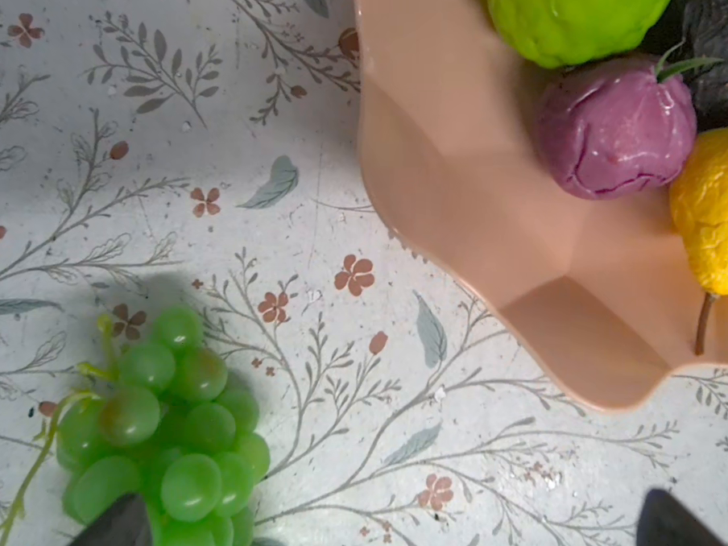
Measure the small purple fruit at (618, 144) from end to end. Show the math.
True size ≈ 4.7 cm
Opposite edges: (599, 63), (630, 194)
Apparent size = √((630 - 599)² + (194 - 63)²) = 135 px
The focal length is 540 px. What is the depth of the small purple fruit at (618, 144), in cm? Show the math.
Distance from the camera = focal length · true size / apparent size = 540 · 4.7 / 135 = 18.8 cm
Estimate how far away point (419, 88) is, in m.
0.20
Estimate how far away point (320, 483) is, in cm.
23.1
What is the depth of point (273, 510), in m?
0.23
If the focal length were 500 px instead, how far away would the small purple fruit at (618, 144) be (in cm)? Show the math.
Distance from the camera = focal length · true size / apparent size = 500 · 4.7 / 135 = 17.4 cm
